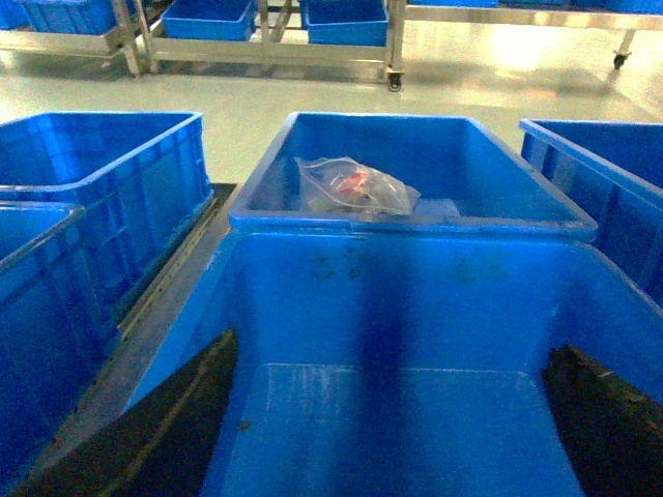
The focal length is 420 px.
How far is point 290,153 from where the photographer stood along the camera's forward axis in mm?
698

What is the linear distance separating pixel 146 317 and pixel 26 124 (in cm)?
51.7

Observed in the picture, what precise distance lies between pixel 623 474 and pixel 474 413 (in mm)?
346

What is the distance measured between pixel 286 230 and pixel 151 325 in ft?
0.74

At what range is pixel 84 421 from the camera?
1.215ft

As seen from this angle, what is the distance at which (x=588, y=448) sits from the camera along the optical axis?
3.29 inches

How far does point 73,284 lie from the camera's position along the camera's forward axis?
391 mm

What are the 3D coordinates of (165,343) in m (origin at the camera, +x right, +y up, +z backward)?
(-0.104, -0.051, -0.248)

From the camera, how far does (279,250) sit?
14.69 inches

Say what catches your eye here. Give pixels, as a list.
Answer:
- clear bag (352, 186)
- container (414, 135)

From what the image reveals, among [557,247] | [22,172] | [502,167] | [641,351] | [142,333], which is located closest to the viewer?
[641,351]

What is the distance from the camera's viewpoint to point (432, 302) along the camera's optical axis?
396 millimetres

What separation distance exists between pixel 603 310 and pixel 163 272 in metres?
0.54

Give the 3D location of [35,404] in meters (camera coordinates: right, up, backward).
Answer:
(-0.252, -0.122, -0.346)

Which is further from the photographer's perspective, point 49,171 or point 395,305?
point 49,171

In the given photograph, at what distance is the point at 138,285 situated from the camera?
1.815ft

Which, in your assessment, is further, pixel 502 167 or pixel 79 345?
pixel 502 167

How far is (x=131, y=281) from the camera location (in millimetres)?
540
